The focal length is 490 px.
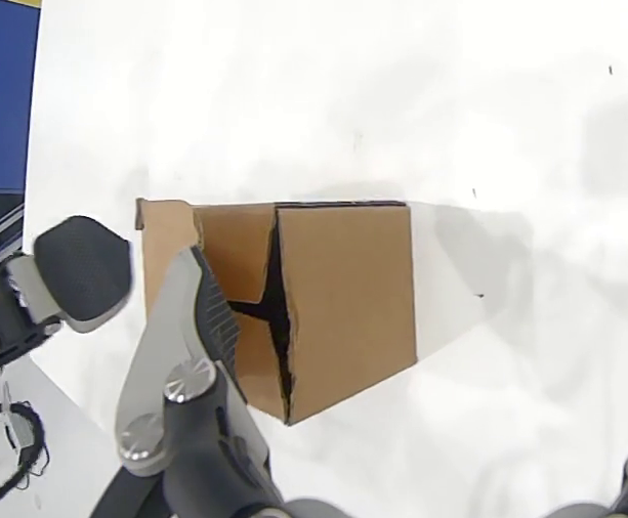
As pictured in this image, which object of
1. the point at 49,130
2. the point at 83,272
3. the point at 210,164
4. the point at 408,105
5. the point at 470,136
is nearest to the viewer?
the point at 470,136

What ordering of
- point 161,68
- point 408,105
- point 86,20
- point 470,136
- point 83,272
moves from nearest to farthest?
point 470,136 → point 408,105 → point 83,272 → point 161,68 → point 86,20

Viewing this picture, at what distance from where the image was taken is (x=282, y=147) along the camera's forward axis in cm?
30.3

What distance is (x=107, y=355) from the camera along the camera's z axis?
478 millimetres

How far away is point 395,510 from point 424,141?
18.7cm

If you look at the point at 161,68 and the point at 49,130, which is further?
the point at 49,130

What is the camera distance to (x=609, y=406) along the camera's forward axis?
0.18 m

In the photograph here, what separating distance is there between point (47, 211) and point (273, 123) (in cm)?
34.8

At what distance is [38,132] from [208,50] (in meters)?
0.30

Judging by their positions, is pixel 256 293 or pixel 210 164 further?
pixel 210 164

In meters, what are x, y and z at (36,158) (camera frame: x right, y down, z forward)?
(-0.282, -0.105, 0.574)

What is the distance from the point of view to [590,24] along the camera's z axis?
0.17 meters

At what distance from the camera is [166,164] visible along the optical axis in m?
0.40

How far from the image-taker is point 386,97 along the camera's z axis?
0.804 feet

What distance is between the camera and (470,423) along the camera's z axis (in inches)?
8.75

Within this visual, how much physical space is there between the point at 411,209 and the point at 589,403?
117mm

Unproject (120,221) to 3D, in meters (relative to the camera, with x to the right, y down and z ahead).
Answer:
(-0.154, -0.031, 0.448)

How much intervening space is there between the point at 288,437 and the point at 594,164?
23.4 cm

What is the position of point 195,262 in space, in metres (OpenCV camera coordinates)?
(-0.024, 0.001, 0.112)

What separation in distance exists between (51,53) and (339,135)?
0.41 m

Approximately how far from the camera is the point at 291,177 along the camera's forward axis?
299mm

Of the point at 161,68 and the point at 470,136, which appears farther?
the point at 161,68

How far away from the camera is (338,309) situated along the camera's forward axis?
20.3 centimetres
